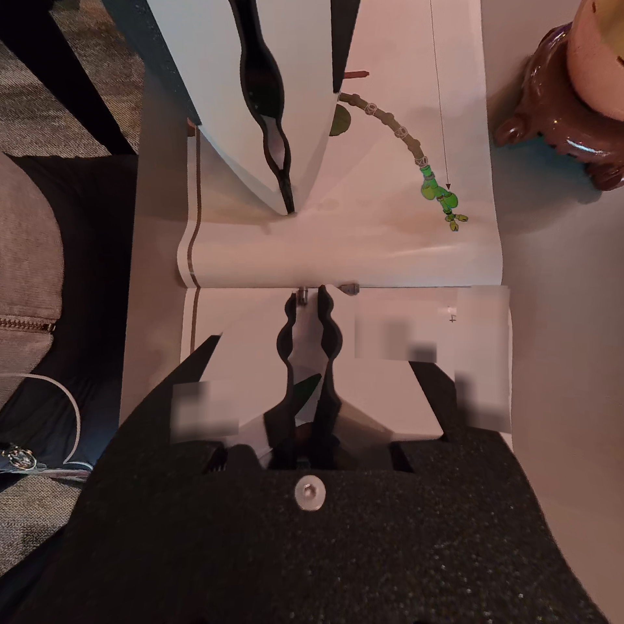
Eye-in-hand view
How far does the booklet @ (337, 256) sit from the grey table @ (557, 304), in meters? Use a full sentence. The 3D distance between the grey table @ (557, 304) and the booklet @ (337, 256) comes to 0.123 m.
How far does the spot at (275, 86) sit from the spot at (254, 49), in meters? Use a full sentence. The 3D distance between the spot at (254, 49) and the spot at (275, 86) comes to 0.020 m.
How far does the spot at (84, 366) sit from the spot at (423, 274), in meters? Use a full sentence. The 3D distance between the spot at (423, 274) and the spot at (84, 366) comes to 0.301 m.
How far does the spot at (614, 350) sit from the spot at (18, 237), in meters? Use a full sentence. The 3D distance between the spot at (18, 237) and the spot at (614, 350) comes to 0.387 m.
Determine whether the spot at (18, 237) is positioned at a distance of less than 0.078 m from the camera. no
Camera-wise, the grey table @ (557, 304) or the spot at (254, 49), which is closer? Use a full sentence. Between the grey table @ (557, 304) and the spot at (254, 49), the one closer to the camera is the spot at (254, 49).
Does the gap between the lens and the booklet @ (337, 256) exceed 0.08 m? yes
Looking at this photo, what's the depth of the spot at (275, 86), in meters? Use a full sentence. The camera sees the spot at (275, 86) at a depth of 0.139 m.
